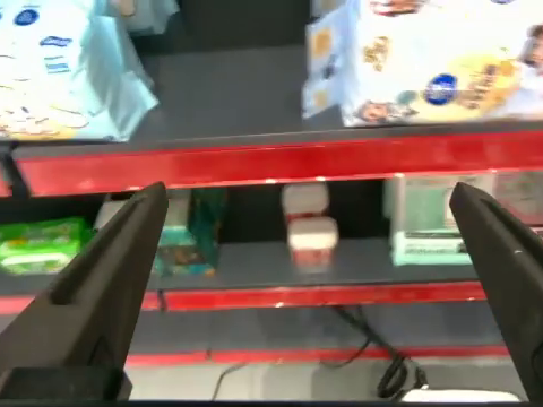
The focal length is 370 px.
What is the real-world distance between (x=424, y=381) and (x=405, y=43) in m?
1.05

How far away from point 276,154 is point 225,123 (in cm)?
5.8

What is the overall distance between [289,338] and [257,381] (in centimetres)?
25.5

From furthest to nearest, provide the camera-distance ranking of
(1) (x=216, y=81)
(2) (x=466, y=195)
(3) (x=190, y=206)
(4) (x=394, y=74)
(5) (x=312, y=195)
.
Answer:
(5) (x=312, y=195)
(3) (x=190, y=206)
(1) (x=216, y=81)
(4) (x=394, y=74)
(2) (x=466, y=195)

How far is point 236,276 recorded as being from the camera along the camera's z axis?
690 millimetres

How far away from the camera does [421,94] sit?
29.9 cm

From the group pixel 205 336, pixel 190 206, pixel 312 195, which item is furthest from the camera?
pixel 205 336

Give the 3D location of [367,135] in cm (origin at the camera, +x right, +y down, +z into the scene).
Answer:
(8.7, -6.1, 33.5)

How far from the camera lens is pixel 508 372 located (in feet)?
3.36

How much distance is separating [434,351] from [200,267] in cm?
71.4

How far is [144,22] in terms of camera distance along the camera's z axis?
0.43m

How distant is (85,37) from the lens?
296mm

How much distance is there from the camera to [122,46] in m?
0.34

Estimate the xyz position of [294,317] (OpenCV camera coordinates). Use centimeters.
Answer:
(6.3, 30.6, 98.2)

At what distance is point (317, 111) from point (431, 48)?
0.371 ft

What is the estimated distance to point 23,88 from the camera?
30.6 cm

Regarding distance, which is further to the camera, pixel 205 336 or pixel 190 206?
pixel 205 336

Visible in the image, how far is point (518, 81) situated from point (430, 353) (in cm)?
89.7

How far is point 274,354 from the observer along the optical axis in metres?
0.95

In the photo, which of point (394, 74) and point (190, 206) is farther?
point (190, 206)

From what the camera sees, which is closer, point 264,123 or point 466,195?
point 466,195

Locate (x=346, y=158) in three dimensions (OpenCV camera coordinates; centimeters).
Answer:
(7.1, -4.1, 34.7)

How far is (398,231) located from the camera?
2.171ft
